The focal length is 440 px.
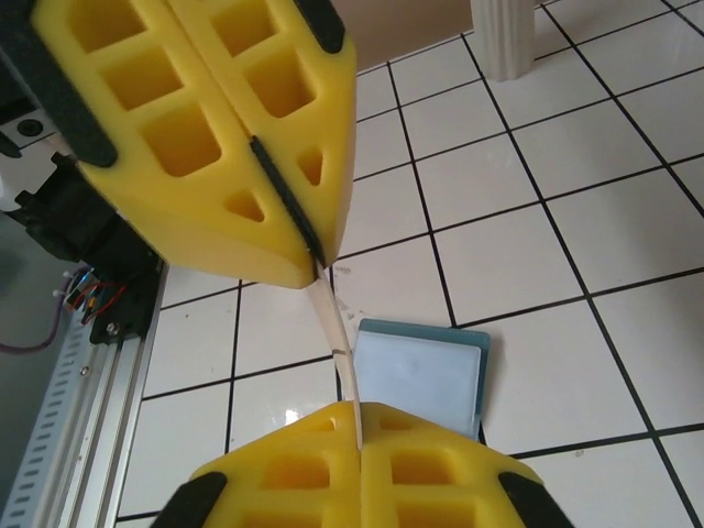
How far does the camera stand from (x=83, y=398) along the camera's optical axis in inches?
16.95

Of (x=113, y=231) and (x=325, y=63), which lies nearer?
(x=325, y=63)

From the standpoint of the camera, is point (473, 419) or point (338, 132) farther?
point (473, 419)

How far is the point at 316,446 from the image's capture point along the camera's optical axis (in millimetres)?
72

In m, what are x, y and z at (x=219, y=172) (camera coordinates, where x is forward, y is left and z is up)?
(0.072, 0.022, 0.016)

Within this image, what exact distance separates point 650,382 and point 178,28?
1.053 ft

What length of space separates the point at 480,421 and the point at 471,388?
0.076ft

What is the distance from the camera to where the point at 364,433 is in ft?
0.246

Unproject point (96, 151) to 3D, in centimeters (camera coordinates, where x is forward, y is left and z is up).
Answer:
(6.8, 4.0, 1.8)

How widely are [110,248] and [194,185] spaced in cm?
44.3

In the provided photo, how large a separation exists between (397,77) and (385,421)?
547 mm

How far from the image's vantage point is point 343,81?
7.8 cm

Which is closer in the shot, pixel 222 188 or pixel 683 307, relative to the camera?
pixel 222 188

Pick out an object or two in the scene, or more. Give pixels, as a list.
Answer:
- tan credit card (336,326)

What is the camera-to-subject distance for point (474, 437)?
290 millimetres

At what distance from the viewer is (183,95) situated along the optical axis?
0.234 ft

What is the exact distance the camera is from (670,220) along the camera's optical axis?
0.329m

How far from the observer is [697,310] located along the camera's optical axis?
0.289 m
